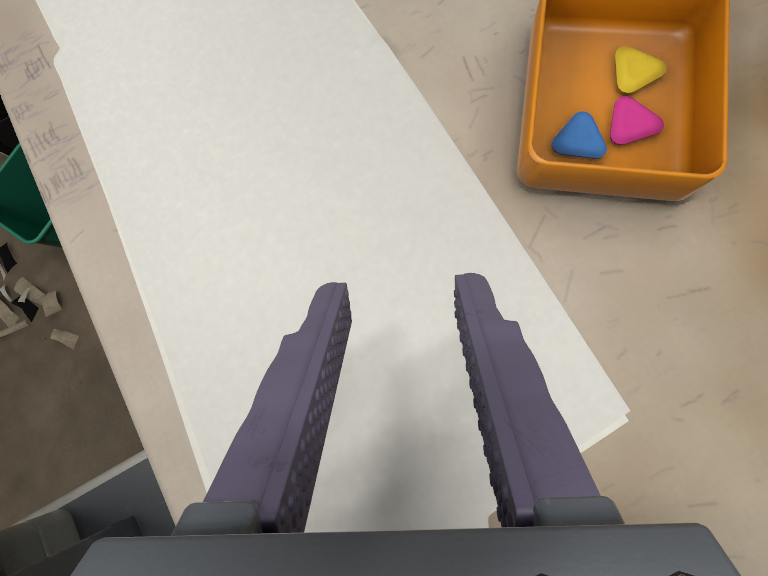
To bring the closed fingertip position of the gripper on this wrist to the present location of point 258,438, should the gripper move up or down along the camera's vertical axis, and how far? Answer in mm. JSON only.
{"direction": "down", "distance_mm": 27}

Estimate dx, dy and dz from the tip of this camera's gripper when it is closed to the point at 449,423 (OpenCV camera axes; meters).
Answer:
(0.034, 0.080, 0.112)

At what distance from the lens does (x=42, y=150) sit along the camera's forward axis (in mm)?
347

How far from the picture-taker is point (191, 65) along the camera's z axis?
13.65 inches

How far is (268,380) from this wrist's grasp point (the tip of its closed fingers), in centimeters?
7.0

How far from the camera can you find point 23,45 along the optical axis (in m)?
0.367

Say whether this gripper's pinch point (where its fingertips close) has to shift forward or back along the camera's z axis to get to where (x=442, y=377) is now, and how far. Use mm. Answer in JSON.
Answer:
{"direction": "forward", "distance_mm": 117}

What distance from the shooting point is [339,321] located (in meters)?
0.146

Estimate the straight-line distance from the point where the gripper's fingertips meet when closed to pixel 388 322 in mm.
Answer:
129

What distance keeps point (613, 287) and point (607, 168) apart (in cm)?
7.5

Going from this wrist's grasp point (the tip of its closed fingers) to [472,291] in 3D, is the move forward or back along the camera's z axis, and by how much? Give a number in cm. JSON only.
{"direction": "back", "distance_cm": 2.1}

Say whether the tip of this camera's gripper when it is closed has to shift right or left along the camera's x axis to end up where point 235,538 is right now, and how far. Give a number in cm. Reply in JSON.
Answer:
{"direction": "left", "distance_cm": 2.6}

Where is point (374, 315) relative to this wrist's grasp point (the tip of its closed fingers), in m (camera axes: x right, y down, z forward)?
(-0.013, 0.014, 0.129)

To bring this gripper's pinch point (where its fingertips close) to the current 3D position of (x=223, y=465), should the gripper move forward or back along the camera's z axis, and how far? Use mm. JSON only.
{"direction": "back", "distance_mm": 81}

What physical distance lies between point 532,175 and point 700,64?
5.28 inches

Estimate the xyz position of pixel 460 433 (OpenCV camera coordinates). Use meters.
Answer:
(0.047, 0.090, 0.278)

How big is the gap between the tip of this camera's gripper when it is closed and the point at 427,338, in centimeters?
12.8

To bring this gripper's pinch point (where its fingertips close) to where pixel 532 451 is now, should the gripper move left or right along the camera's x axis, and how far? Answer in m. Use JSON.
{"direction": "right", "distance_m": 0.020}

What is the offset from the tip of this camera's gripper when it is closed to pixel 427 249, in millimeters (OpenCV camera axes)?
(22, -30, 134)

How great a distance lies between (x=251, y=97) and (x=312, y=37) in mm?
65
